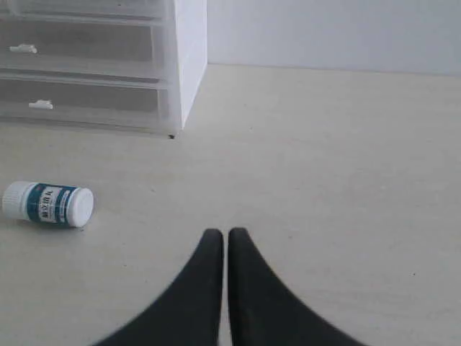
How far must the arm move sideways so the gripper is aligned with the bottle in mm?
left: 170 millimetres
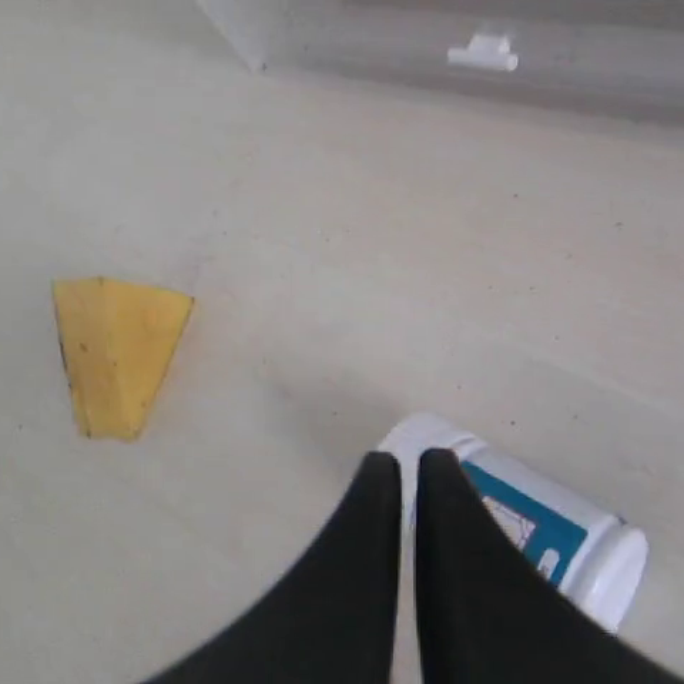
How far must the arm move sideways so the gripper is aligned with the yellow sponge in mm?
left: 116 millimetres
